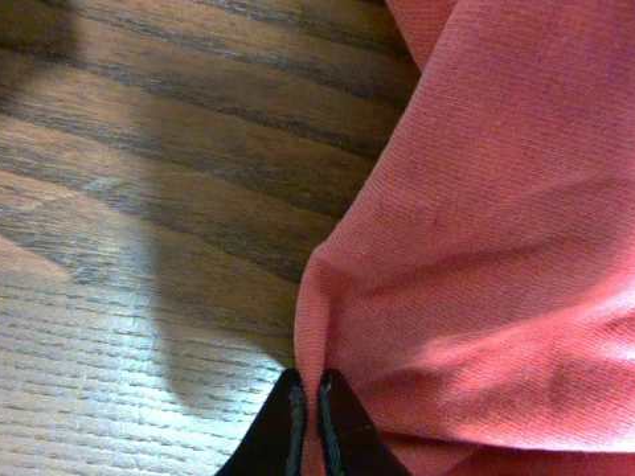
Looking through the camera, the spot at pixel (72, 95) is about 8.8cm away.
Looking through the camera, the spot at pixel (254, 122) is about 9.1cm away.
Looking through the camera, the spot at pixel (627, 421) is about 10.3cm away.
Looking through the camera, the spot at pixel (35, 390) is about 10.3cm away.
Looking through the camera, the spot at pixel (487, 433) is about 10.5cm away.
